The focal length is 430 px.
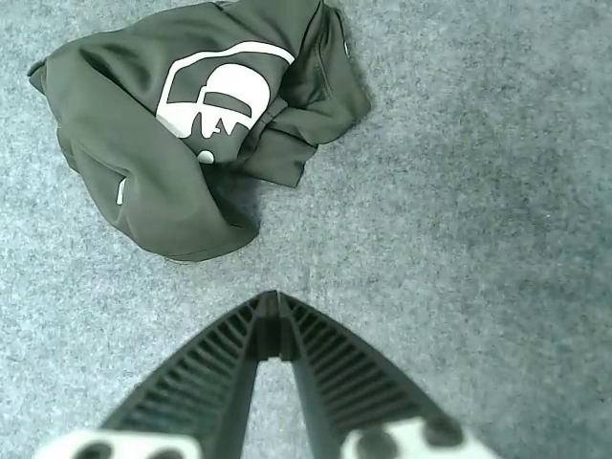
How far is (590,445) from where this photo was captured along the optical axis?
253 mm

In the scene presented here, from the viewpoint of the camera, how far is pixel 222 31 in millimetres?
258

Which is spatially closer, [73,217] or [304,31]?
[304,31]

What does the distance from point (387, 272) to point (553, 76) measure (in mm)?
157

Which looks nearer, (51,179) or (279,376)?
(279,376)

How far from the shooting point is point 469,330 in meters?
0.266

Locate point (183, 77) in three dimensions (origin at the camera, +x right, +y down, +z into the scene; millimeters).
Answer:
(-70, -87, 250)

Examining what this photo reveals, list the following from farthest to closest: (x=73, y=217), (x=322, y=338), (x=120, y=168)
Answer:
1. (x=73, y=217)
2. (x=120, y=168)
3. (x=322, y=338)

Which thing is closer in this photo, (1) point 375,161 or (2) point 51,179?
(1) point 375,161

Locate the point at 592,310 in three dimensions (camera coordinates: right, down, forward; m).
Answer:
(0.171, 0.048, 0.256)

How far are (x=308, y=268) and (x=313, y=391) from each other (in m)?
0.192

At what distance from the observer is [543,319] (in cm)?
26.0

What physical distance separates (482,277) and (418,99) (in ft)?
0.390

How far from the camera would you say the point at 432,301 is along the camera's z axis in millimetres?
270

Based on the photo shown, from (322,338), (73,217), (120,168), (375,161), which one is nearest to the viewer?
(322,338)

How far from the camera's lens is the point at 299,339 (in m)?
0.108

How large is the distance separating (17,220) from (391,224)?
270 mm

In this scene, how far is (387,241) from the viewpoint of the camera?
0.276 metres

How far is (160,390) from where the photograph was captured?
89 mm

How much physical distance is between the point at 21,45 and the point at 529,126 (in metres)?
0.365

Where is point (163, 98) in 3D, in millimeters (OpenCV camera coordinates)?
(-80, -74, 247)

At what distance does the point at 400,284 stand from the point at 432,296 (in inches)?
0.83

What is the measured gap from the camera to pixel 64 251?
311mm
